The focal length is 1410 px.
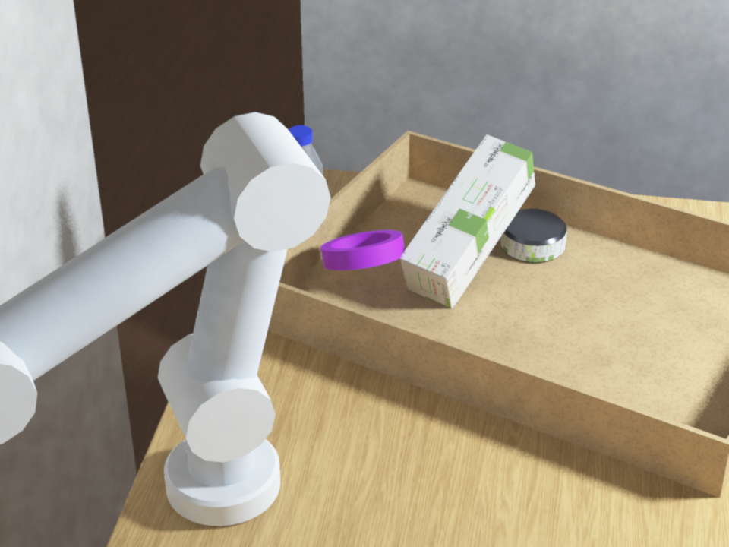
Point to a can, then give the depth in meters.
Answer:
[534, 236], 1.822 meters

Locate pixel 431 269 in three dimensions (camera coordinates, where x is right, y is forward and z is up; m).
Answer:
(0.081, 1.708, 0.005)

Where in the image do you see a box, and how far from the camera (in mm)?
(468, 221), 1739 mm

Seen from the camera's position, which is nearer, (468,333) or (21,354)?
(21,354)

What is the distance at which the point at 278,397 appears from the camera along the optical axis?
1622 millimetres

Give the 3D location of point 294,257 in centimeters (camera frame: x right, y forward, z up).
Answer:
(-8.8, 177.5, 2.0)

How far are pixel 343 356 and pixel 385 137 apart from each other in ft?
2.392

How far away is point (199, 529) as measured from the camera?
1454 mm

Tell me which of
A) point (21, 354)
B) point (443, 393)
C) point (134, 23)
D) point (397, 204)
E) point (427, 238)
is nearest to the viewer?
point (21, 354)

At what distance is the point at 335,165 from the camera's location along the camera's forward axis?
2376mm

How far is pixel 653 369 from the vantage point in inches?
65.19

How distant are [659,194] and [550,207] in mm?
464

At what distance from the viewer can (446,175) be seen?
6.463 feet

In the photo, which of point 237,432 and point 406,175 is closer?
point 237,432

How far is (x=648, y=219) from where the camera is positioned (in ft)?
6.015

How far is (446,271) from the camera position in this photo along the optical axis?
5.588 feet

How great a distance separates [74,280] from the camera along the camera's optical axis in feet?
4.027

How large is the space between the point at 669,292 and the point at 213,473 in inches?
26.04

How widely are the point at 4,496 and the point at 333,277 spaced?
0.531m
